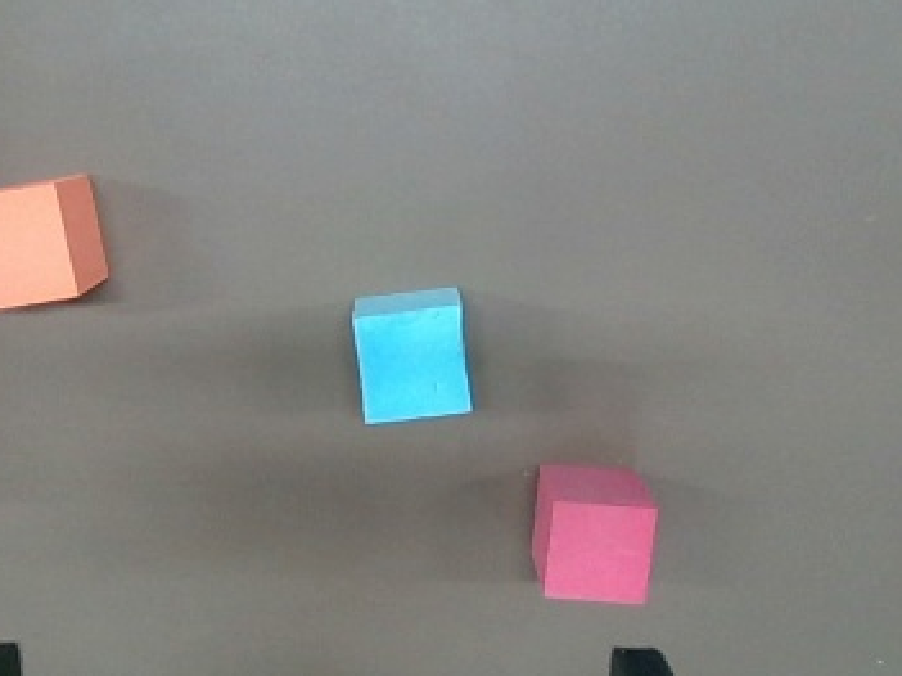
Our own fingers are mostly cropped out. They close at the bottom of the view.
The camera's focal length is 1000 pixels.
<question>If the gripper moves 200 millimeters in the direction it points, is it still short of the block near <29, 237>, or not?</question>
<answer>yes</answer>
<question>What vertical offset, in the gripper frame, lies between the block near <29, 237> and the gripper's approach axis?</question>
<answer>up 60 millimeters</answer>
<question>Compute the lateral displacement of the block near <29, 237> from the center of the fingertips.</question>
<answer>left 178 millimeters</answer>
